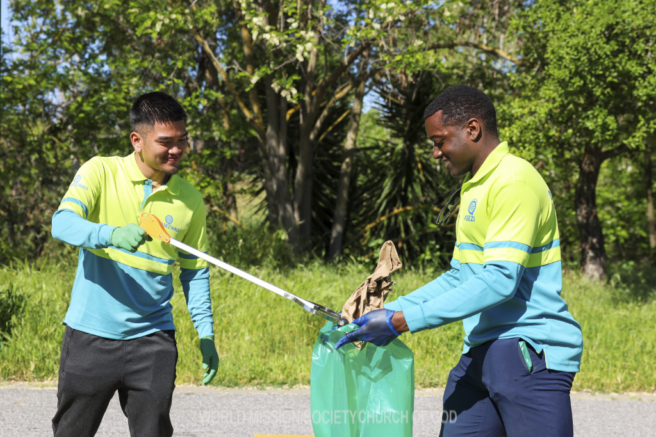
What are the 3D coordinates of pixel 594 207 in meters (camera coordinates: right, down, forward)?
(5.00, -0.20, 11.45)

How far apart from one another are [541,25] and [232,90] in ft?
16.2

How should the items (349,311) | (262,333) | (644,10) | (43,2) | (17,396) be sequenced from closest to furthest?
(349,311), (17,396), (262,333), (644,10), (43,2)

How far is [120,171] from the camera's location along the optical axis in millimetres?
2484

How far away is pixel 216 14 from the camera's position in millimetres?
9109

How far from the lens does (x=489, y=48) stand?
36.5 ft

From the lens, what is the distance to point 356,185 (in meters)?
12.5

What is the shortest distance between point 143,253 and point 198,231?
0.31m

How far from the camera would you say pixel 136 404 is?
2361 mm

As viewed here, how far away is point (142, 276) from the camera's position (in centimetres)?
240

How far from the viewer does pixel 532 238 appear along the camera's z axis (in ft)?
6.41

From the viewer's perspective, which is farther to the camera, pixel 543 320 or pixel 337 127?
pixel 337 127

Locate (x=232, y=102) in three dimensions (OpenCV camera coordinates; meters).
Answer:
(-1.77, -2.15, 11.32)

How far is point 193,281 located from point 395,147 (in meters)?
9.56

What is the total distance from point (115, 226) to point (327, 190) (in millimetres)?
9494

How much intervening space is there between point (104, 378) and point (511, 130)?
7.86 metres

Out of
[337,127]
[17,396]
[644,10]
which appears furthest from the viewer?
[337,127]

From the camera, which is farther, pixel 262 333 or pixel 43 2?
pixel 43 2

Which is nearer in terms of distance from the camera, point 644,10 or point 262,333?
point 262,333

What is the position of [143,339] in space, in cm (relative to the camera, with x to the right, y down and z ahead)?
(-72, 47, 238)

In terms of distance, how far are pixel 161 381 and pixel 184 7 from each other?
7346 mm

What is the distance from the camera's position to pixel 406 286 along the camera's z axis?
827cm

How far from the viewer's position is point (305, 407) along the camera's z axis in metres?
4.72
